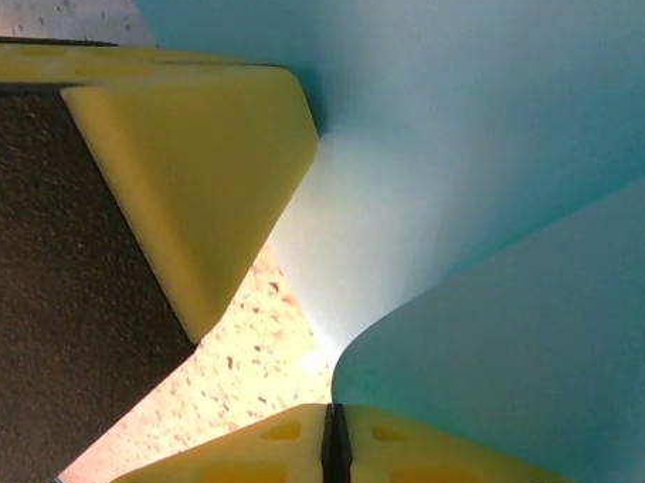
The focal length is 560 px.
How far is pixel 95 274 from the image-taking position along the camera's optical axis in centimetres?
6.4

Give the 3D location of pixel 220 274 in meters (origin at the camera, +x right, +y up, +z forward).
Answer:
(-0.013, -0.004, 0.072)

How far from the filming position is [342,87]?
87 millimetres

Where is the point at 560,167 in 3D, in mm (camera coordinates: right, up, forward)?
(30, 9, 69)

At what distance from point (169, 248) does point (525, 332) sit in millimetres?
46

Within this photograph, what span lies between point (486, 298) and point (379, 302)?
2.7 centimetres

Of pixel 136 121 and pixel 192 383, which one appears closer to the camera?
pixel 136 121

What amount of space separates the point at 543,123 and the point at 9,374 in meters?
0.071

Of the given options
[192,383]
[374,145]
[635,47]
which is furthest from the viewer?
[192,383]

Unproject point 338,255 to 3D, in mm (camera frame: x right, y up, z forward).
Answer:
(3, -3, 102)

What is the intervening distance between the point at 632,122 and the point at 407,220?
0.117 ft

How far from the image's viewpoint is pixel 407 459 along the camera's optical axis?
0.232 feet

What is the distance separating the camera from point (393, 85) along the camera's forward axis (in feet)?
0.266

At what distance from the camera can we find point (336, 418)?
0.083m

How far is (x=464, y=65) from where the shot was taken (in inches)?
2.86

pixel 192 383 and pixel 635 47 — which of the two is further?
pixel 192 383

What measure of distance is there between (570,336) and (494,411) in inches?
0.56

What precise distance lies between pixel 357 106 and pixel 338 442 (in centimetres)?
5.0

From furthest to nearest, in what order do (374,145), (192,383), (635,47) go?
(192,383), (374,145), (635,47)

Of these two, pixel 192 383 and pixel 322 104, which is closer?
pixel 322 104

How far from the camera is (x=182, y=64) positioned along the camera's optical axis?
8.2 cm

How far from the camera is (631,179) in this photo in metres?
0.064

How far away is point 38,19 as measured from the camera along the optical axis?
0.147 metres
